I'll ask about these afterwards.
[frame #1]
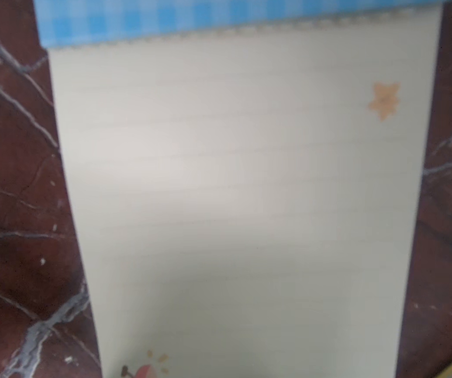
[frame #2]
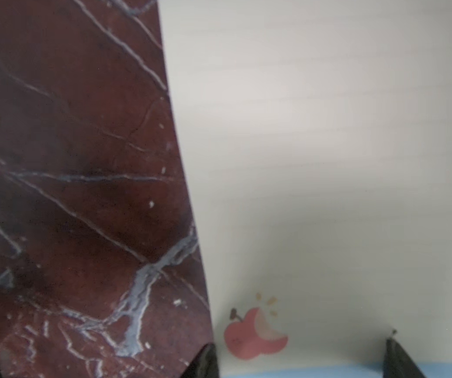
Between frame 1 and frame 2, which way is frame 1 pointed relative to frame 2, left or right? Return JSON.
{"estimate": "right"}
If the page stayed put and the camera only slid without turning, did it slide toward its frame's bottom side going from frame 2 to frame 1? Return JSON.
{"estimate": "no"}
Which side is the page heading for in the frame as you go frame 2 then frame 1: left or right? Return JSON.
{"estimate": "left"}
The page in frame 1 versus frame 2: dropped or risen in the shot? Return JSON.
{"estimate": "dropped"}
